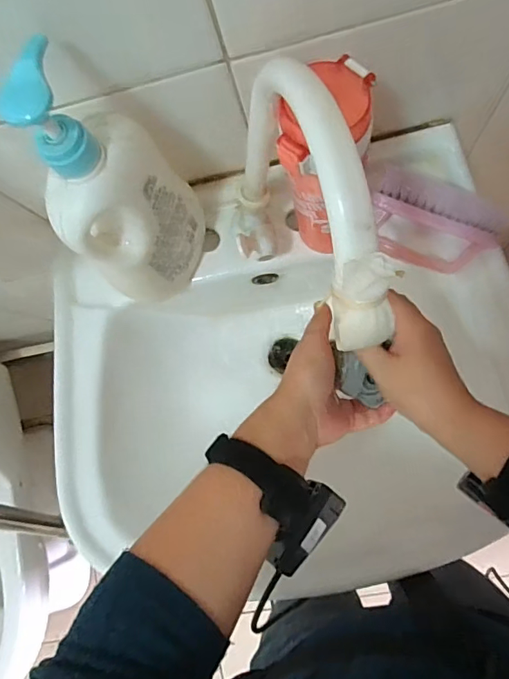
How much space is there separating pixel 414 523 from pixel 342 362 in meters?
0.225

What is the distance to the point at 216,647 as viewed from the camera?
11.20 inches

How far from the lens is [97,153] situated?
34.1 cm

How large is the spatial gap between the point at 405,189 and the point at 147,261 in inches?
9.76

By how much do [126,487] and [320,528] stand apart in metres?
0.278

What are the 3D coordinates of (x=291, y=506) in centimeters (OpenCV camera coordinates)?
(2.8, 12.4, 35.6)

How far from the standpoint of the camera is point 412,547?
19.71 inches

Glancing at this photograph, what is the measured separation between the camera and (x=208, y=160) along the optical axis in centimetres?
49.5

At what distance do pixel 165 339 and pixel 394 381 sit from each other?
31.7 centimetres

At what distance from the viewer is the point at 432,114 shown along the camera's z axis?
1.673ft

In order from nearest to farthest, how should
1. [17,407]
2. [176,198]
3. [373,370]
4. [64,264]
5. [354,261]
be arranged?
[354,261], [373,370], [176,198], [64,264], [17,407]

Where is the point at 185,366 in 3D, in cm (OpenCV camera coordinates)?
(-8.8, 3.4, 62.1)

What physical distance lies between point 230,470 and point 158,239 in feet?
0.702

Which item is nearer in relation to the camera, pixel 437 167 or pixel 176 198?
pixel 176 198

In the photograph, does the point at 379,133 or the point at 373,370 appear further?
the point at 379,133

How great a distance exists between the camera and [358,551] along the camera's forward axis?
515mm

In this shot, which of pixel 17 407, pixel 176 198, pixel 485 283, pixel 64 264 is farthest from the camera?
pixel 17 407

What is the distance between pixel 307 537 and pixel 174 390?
1.008ft

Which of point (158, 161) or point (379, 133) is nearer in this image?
point (158, 161)

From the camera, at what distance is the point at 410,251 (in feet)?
1.611

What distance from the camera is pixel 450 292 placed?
503 mm

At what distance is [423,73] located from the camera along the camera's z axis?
48.6 cm

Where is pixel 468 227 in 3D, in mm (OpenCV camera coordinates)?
(201, -105, 451)
